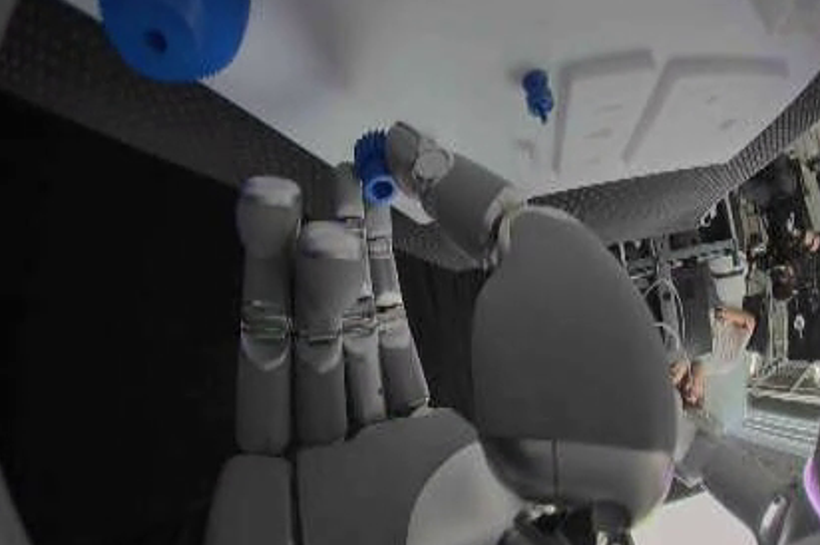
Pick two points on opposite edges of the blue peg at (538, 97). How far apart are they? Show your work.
Physical size ≈ 2.3 cm
Opposite edges: (532, 71), (545, 123)
Apparent size = √((545 − 532)² + (123 − 71)²) = 54 px
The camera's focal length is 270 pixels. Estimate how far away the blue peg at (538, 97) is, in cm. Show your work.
Depth = focal length × physical size / apparent size = 270 × 2.3 / 54 = 11.5 cm
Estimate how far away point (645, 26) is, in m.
0.082
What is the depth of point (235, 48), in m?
0.068
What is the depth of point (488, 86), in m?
0.130
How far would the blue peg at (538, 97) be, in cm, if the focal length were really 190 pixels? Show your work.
Depth = focal length × physical size / apparent size = 190 × 2.3 / 54 = 8.1 cm
